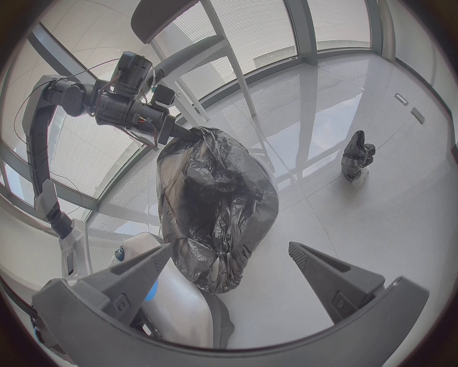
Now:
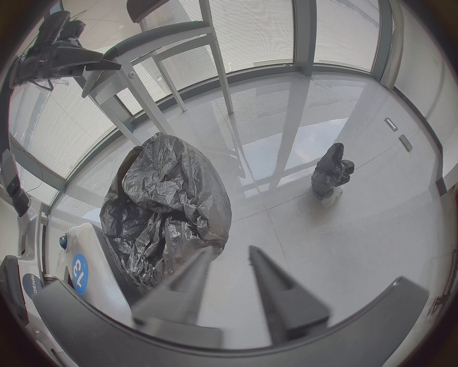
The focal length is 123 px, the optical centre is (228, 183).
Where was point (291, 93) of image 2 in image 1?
[304, 86]
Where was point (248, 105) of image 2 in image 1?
[268, 104]
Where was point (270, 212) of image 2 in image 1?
[310, 199]
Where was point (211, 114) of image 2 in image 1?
[235, 119]
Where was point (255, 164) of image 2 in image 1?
[288, 158]
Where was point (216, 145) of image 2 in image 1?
[248, 146]
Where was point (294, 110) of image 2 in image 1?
[311, 102]
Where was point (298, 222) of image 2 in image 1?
[335, 204]
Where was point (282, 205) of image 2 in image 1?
[319, 192]
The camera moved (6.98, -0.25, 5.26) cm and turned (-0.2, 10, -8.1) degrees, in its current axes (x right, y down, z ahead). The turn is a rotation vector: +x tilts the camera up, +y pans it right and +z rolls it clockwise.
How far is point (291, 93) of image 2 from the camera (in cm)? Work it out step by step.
Match in image 1: (304, 86)
Lens distortion: too large to triangulate
Estimated depth ≈ 59.8 cm
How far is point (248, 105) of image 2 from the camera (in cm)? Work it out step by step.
Match in image 1: (268, 104)
Lens distortion: too large to triangulate
Estimated depth ≈ 60.4 cm
